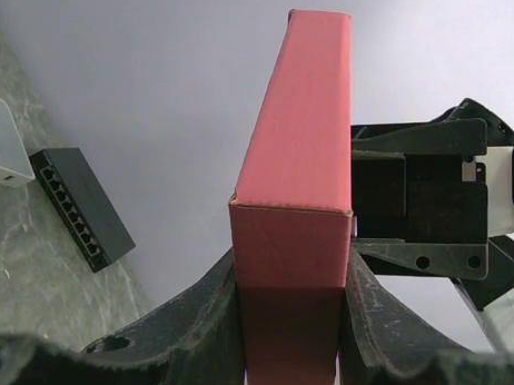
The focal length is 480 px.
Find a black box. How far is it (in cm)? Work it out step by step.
Location: (67, 179)
Edge pixels: (49, 149), (115, 259)
Apparent span = √((115 - 49)² + (259 - 149)²) = 128 px
True span ≈ 15.6 cm
Depth = focal length × true span / apparent span = 480 × 15.6 / 128 = 58.5 cm
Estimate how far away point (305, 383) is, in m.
0.134
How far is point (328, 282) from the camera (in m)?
0.109
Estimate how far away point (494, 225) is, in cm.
30.9
